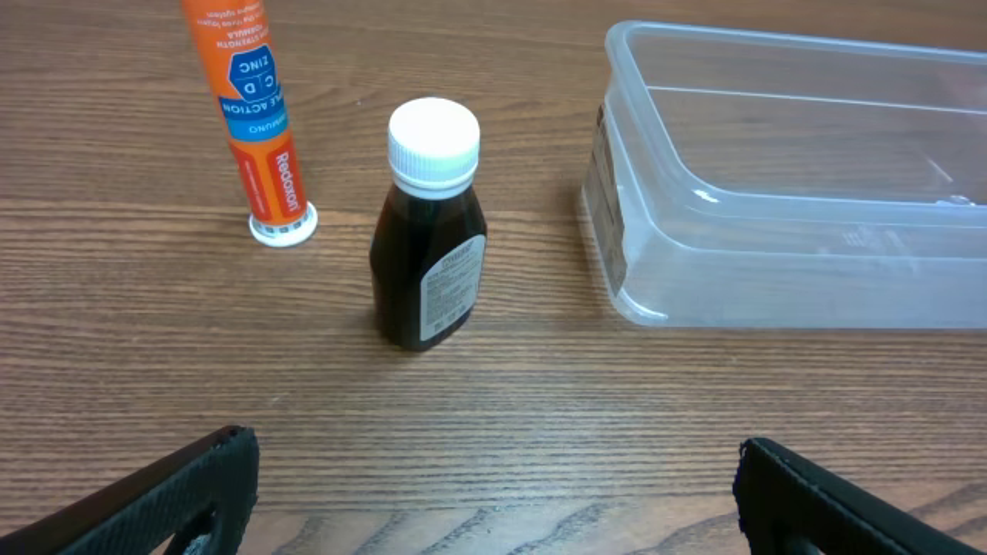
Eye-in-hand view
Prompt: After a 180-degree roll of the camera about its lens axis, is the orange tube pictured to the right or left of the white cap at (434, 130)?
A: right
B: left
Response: A: right

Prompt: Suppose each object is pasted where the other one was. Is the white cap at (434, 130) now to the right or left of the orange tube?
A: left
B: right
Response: A: left

